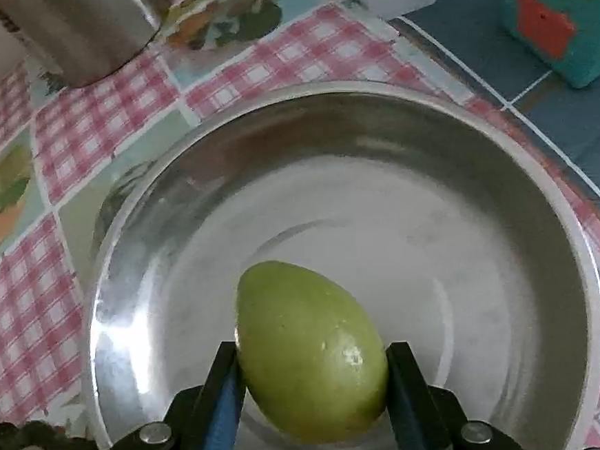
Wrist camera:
The real width of the green mango at column 313, row 367 is roughly 36 mm.
From the viewpoint of this photo, the steel plate at column 386, row 190 is 205 mm away.
Measured point to point, the green mango at column 313, row 367 and the steel plate at column 386, row 190 are 126 mm apart.
